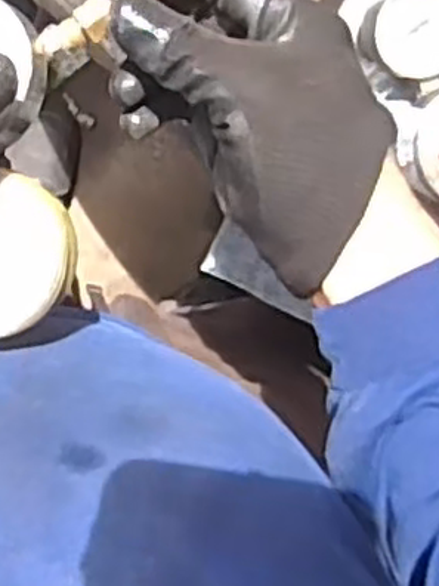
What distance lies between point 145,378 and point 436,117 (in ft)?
0.89

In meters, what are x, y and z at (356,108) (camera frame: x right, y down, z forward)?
(0.056, -0.075, 0.386)

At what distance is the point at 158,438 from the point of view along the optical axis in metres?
0.37

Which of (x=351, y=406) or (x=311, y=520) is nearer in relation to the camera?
(x=311, y=520)

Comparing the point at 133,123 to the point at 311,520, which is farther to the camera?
the point at 133,123

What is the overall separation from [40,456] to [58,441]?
1.1 centimetres

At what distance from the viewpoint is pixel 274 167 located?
37.7 centimetres

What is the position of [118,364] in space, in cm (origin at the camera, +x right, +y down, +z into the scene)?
(-4.6, 3.2, 43.8)

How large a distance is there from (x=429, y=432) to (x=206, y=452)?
3.35 inches

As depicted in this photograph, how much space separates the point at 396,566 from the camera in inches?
16.04

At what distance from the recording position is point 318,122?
372 mm

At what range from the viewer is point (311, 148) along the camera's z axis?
0.37 m

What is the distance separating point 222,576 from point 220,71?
184 millimetres

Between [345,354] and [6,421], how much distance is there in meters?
0.14

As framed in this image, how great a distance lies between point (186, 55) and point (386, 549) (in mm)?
214

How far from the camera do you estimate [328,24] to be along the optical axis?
15.66 inches

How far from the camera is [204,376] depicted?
45.5 centimetres

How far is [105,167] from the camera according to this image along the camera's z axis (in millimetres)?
1377

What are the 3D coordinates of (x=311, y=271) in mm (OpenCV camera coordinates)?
(37, -10, 396)

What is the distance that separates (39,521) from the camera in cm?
31.3
